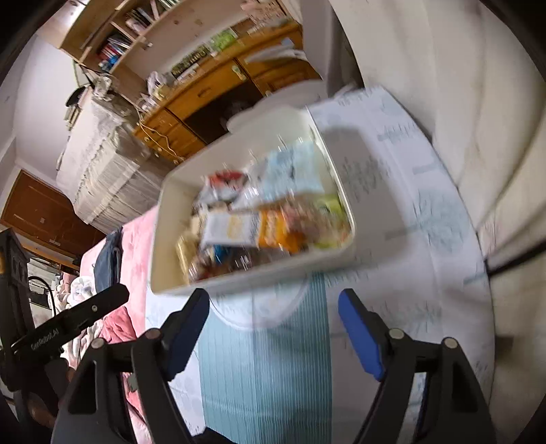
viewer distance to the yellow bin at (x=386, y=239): No yellow bin in this image.
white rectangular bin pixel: (x=160, y=239)
